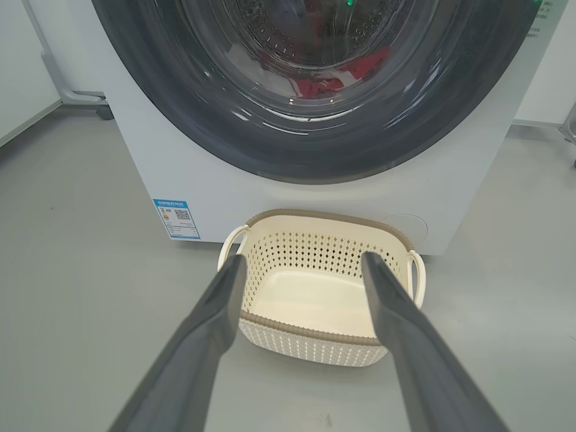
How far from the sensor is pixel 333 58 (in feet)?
1.311

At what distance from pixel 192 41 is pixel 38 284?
1.796 ft

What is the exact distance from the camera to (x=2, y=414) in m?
0.398

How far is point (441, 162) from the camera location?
0.433 m

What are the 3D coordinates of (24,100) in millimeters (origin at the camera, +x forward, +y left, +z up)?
(937, 830, 366)

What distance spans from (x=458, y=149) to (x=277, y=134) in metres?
0.260

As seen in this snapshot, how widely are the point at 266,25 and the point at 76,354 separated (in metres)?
0.574

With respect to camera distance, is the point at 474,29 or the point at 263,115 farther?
the point at 263,115

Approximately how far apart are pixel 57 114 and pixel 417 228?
1331 mm

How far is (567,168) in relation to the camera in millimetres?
871

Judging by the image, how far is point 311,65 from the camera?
414mm

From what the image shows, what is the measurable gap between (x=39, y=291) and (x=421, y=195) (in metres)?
0.725

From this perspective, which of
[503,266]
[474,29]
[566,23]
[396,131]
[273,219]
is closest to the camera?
[474,29]

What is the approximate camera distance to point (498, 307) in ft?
1.707

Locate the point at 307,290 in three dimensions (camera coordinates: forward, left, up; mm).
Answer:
(549, -38, -142)

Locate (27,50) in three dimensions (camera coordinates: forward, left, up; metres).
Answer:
(0.926, 0.813, 0.521)

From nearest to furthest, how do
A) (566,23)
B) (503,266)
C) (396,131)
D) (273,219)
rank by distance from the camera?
(396,131) → (273,219) → (503,266) → (566,23)

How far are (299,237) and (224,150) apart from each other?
0.689 ft

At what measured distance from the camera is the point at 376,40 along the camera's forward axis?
1.215ft

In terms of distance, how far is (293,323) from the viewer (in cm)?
49.6

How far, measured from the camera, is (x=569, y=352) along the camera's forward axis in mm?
452

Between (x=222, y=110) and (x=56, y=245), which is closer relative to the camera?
(x=222, y=110)

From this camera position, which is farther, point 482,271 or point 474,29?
point 482,271
